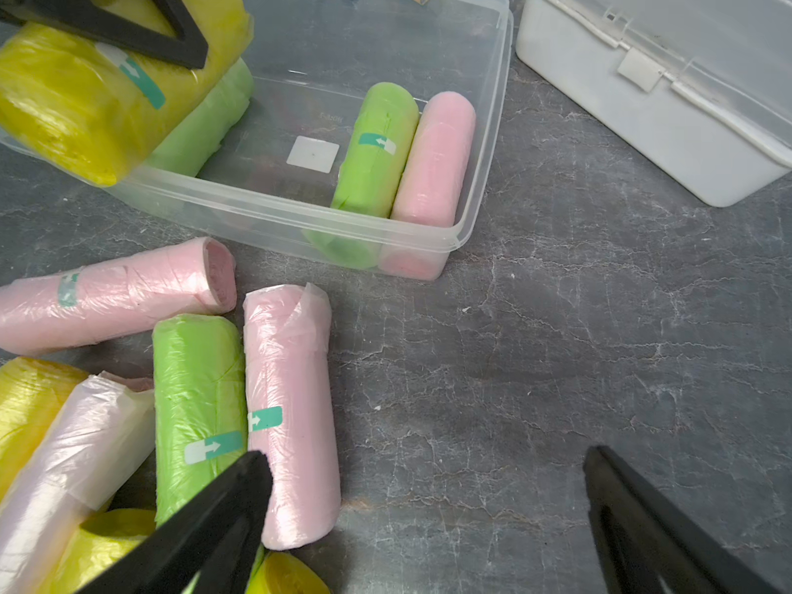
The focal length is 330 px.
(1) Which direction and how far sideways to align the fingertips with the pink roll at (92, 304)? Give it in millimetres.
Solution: 212mm left
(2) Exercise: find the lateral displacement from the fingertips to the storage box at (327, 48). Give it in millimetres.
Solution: 105mm left
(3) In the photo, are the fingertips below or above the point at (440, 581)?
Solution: above
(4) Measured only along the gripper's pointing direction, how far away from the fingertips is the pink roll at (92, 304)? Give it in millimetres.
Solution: 120mm
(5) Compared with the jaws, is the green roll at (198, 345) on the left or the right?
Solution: left
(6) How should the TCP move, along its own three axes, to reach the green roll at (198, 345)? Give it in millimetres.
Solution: 140mm left, 32mm down and 103mm forward
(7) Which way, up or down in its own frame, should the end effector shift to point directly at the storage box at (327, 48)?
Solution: up
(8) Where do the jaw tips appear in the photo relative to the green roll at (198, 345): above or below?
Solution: below
